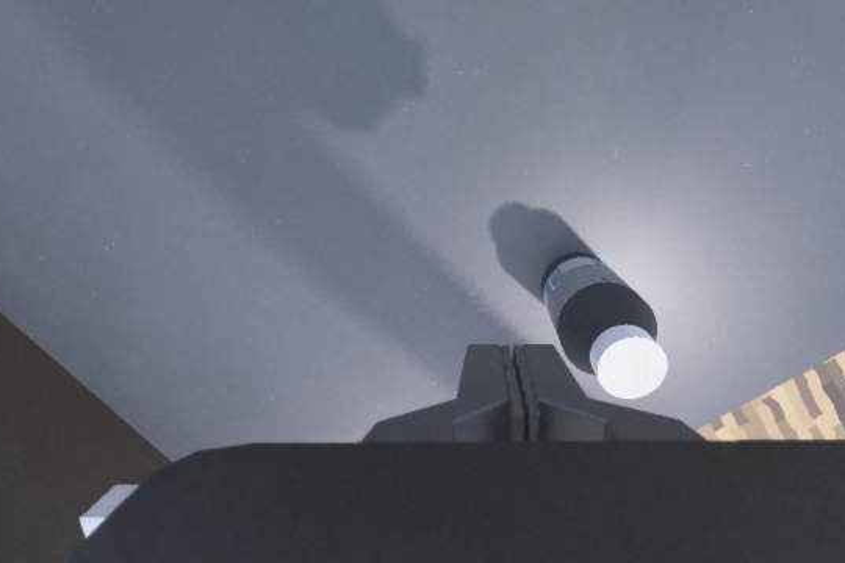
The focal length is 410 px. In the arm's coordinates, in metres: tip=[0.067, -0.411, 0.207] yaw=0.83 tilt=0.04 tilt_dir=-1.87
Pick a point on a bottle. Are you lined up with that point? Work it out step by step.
Bottle: pixel (603, 326)
Spot straight below the gripper: (493, 235)
Offset right in the image ~ 0.050 m
Offset up in the image ~ -0.023 m
Image right, in the arm's axes = (cos(yaw), sin(yaw)) = (cos(0.83), sin(0.83)) = (0.675, 0.738)
Image up, in the arm's axes = (-sin(yaw), cos(yaw)) = (-0.738, 0.675)
Move = offset right * image right + offset up * image up = 0.050 * (0.675, 0.738) + (-0.023) * (-0.738, 0.675) = (0.051, 0.021) m
Target = tip + move = (0.067, -0.411) + (0.051, 0.021) = (0.118, -0.390) m
Length of the move = sqrt(0.051**2 + 0.021**2) = 0.055 m
Lined up (within 0.02 m)? 0.055 >= 0.02, so no
